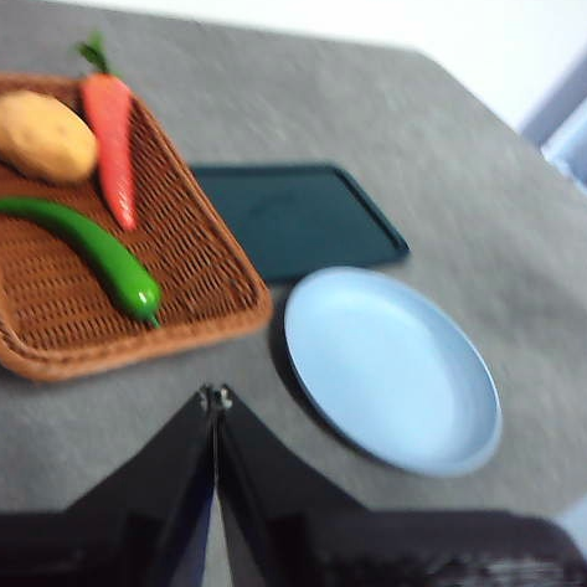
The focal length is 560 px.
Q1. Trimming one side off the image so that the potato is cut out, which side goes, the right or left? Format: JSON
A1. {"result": "left"}

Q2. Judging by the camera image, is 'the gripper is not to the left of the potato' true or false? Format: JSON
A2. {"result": "true"}

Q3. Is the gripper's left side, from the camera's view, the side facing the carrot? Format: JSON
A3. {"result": "yes"}

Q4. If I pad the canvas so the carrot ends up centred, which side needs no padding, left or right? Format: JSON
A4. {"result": "right"}

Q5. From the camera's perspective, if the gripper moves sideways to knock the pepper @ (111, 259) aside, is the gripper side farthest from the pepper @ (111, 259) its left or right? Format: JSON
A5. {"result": "right"}

